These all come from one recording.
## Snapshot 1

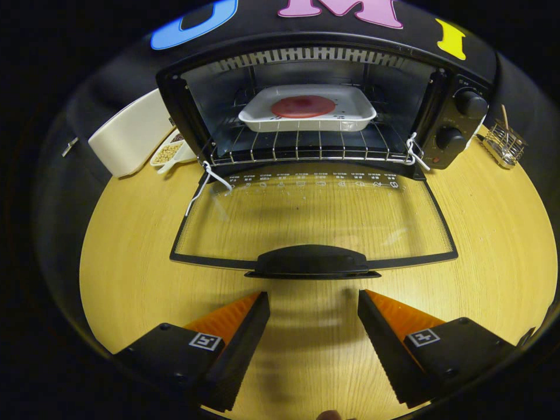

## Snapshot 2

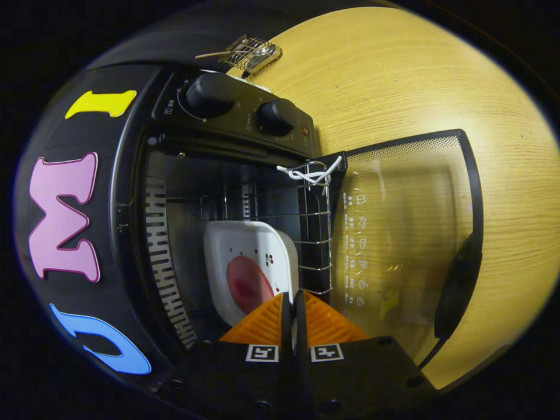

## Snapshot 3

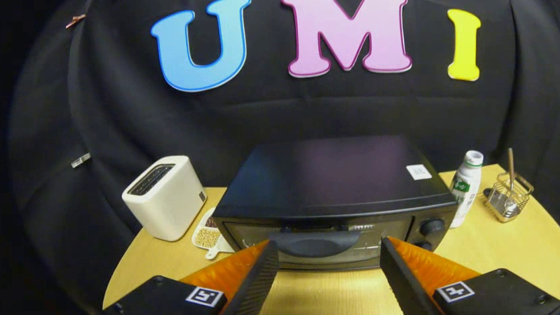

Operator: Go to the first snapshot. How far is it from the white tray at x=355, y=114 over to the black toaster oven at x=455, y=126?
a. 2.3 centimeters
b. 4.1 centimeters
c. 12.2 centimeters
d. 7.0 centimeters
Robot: c.
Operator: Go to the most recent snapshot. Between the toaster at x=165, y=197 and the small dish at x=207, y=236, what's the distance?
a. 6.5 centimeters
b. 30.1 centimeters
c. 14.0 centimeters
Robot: c.
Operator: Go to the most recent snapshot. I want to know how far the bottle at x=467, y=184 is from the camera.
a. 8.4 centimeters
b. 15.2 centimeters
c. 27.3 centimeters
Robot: c.
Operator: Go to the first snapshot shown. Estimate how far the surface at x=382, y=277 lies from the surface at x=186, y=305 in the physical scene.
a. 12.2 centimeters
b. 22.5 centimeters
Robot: b.
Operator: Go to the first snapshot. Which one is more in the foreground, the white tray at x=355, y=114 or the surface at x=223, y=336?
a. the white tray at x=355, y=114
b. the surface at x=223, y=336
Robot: b.
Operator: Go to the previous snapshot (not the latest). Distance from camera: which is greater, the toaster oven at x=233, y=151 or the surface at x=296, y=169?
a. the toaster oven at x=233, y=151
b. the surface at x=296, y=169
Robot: b.
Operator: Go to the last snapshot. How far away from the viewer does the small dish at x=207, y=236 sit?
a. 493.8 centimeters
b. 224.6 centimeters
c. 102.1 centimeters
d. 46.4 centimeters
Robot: d.
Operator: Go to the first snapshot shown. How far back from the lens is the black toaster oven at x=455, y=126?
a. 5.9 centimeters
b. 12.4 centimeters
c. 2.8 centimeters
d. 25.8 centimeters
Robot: b.
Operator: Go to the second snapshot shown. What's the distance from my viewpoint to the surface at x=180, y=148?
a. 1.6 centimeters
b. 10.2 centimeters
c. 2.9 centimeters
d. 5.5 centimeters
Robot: b.
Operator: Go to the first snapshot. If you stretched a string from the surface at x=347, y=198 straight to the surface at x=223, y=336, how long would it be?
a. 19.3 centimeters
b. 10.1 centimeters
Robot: a.
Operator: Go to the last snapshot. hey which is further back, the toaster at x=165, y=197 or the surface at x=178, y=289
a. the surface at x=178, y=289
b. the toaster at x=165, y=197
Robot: b.
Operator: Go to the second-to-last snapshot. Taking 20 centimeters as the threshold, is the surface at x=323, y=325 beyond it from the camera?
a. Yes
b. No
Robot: b.
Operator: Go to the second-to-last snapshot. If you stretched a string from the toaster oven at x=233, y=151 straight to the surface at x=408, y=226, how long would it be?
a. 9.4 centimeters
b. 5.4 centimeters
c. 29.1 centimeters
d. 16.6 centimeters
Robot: d.
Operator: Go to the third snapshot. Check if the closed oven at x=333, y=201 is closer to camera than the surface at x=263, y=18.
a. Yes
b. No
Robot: a.
